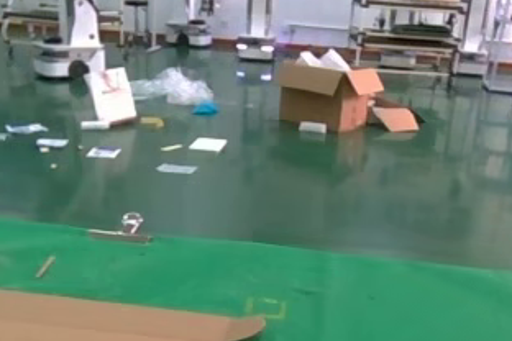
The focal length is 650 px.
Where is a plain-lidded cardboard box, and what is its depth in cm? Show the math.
Location: (329, 95)
Opposite edges: (281, 94), (367, 102)
Apparent span = sqrt((367 - 281)^2 + (102 - 94)^2) = 86 px
Real span ≈ 53.1 cm
Depth = focal length * real span / apparent span = 650 * 53.1 / 86 = 401.3 cm
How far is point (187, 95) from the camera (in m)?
4.201
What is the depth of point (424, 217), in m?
2.786
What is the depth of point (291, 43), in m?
5.402
